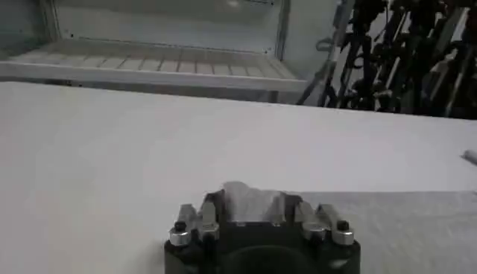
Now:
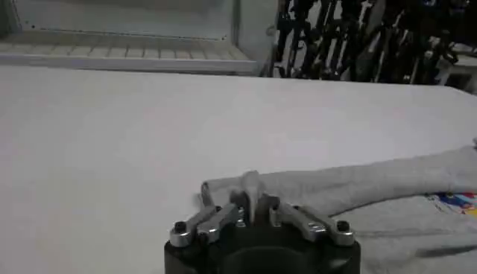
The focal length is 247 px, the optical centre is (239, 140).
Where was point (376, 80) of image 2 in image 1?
[449, 106]
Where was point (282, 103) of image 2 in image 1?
[359, 154]
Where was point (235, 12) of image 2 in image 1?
[282, 23]
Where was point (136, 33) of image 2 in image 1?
[174, 43]
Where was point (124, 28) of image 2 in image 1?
[162, 38]
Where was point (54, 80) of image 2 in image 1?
[59, 105]
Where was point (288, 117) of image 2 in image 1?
[376, 182]
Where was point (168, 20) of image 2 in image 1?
[209, 31]
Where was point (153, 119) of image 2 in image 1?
[173, 179]
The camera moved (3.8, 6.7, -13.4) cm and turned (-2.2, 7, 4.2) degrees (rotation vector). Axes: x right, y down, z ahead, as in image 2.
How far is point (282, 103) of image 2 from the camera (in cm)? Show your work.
Match in image 1: (359, 154)
Lens distortion: small
Corrected for the turn = (359, 154) rotated by (2.2, -7, -4.2) degrees = (324, 137)
Parallax in x = 324 - 282 = 42 px
Pixels from centre = 324 - 239 = 85 px
Depth = (focal length * move right - pixels from centre * move ahead) / parallax = (247 * 3.8 - 85 * (-13.4)) / 42 = (938.6 - (-1139)) / 42 = 2077.6 / 42 = 49.5 cm
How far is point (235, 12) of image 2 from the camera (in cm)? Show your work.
Match in image 1: (282, 23)
Lens distortion: small
Corrected for the turn = (282, 23) rotated by (2.2, -7, -4.2) degrees = (243, 11)
Parallax in x = 243 - 235 = 8 px, too small to triangulate
Depth by eye ≈ 117.1 cm
